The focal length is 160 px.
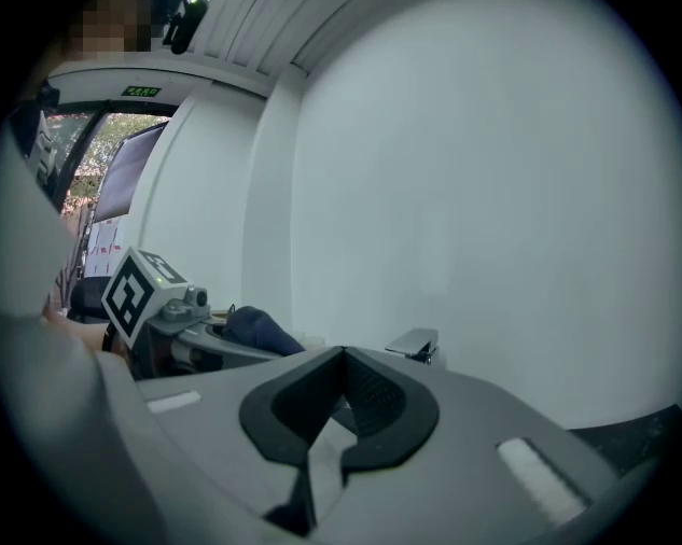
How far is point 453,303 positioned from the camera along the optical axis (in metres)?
0.233

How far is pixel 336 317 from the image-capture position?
442 millimetres

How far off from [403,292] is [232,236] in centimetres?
88.8

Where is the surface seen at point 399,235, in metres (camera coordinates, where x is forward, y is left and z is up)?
(0.313, -0.117, 0.075)

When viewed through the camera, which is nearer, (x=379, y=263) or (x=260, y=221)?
(x=379, y=263)

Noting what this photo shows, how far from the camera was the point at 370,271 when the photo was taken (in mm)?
365

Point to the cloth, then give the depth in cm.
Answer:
(258, 329), 14.6 cm

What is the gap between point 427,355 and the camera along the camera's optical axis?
0.612 feet

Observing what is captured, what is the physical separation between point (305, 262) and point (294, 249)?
4.04 inches

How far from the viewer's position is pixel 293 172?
2.326 ft

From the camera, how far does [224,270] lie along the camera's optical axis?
2.425 ft

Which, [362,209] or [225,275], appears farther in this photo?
[225,275]

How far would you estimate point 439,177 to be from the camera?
247 mm

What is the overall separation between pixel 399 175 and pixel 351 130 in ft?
0.927

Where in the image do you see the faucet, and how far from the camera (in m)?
[414, 344], 0.184 m

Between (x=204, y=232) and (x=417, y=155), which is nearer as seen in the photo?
(x=417, y=155)

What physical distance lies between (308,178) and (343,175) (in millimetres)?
218

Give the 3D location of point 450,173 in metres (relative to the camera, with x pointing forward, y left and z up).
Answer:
(0.230, -0.195, 0.175)

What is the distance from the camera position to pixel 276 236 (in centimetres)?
63.6
